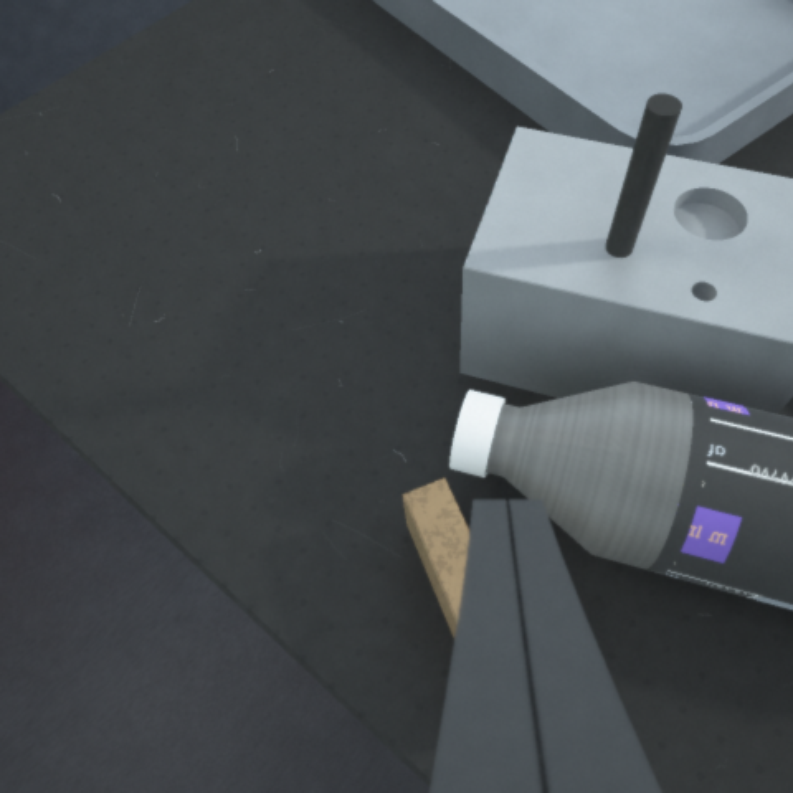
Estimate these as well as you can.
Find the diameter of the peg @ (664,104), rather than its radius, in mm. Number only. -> 10
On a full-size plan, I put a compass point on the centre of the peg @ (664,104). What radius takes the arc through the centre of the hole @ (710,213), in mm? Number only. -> 39
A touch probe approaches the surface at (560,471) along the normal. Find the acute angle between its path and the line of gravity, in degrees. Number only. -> 48
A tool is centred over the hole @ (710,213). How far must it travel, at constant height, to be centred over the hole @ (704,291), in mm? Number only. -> 38
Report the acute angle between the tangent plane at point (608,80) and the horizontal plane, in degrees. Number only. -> 0
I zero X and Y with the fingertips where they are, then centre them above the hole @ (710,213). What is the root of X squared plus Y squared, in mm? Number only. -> 161
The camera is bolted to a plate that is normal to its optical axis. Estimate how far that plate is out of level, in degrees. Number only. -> 30
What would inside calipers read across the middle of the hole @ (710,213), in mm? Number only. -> 27
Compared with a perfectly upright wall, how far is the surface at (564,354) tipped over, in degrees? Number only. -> 0
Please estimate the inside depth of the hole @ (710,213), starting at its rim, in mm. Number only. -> 8
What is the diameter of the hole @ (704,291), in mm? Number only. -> 9
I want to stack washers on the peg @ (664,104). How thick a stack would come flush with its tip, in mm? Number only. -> 59
